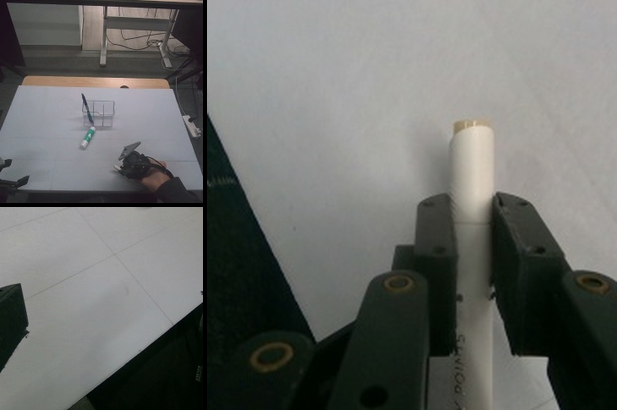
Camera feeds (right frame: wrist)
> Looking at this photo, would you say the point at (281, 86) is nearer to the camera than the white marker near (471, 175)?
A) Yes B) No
B
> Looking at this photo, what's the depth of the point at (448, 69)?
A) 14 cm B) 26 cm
A
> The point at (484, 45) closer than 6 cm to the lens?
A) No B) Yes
A
